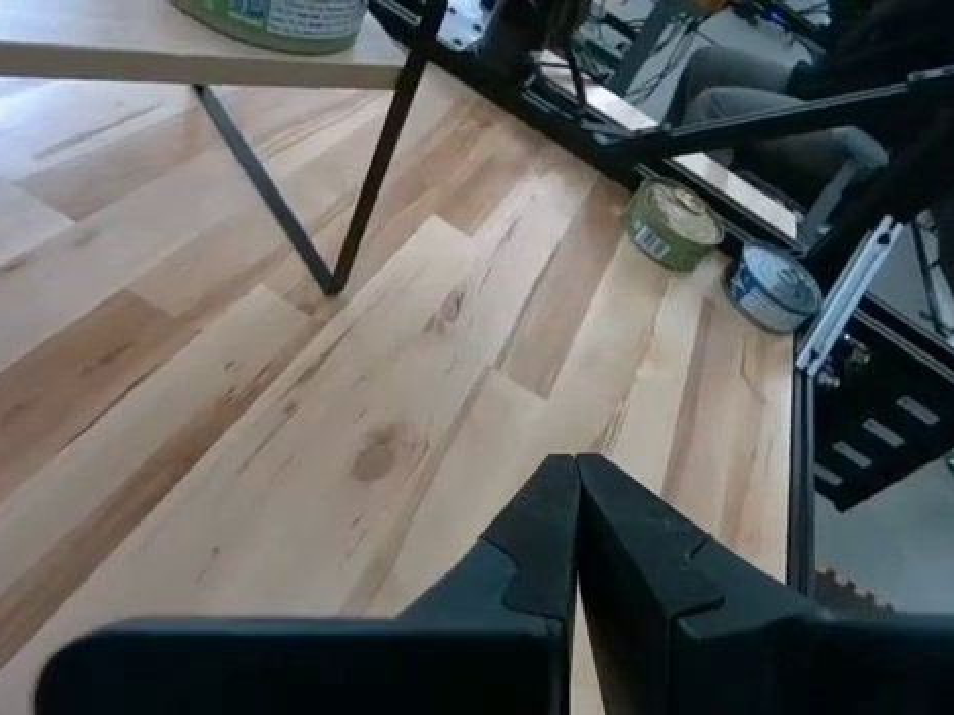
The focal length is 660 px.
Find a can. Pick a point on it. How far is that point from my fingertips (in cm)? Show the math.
Where the fingertips would meet: at (581, 487), depth: about 11.0 cm
Can: at (671, 225), depth: about 56.3 cm
Ahead = object depth - fingertip depth = 56.3 - 11.0 = 45.3 cm
Right of the fingertips: about 11.9 cm
Down from the fingertips: about -14.5 cm
Total distance = sqrt(ahead^2 + right^2 + down^2) = sqrt(45.3^2 + 11.9^2 + (-14.5)^2) = 49.0 cm
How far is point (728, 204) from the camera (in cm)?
66.8
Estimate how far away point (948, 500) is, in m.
2.270
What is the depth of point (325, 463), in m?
0.319
